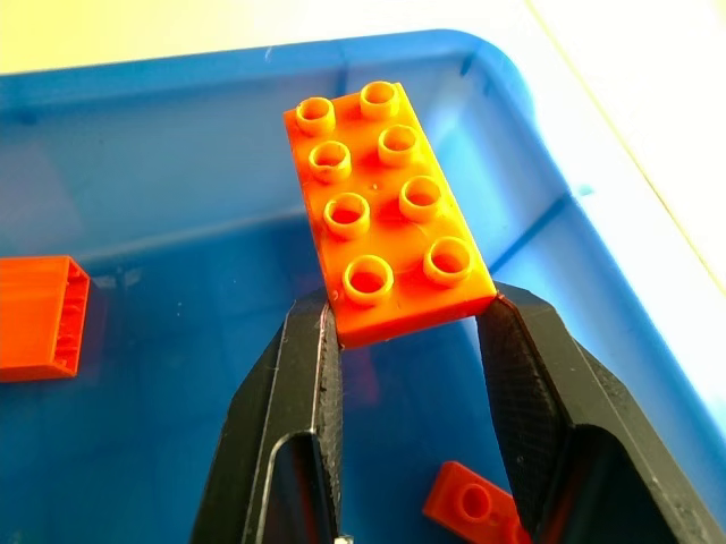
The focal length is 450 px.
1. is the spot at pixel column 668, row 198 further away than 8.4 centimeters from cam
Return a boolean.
True
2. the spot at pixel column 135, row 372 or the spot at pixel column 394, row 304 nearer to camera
The spot at pixel column 394, row 304.
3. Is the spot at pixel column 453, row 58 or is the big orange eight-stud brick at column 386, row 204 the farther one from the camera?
The spot at pixel column 453, row 58.
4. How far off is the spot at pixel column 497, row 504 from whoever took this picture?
11.4 centimeters.
